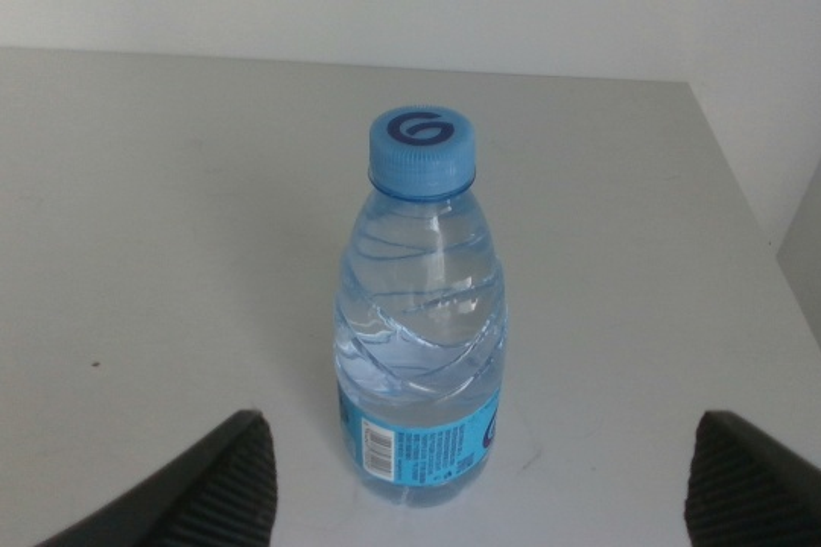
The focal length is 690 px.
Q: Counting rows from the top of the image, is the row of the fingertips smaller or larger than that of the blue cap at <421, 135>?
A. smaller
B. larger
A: B
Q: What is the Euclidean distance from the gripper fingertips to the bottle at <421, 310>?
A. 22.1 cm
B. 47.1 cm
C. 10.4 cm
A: C
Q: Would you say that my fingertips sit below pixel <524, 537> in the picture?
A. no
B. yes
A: A
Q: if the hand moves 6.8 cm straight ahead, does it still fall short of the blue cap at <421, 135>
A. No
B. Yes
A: B
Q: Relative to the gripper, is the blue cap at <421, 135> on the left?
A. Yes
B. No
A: A
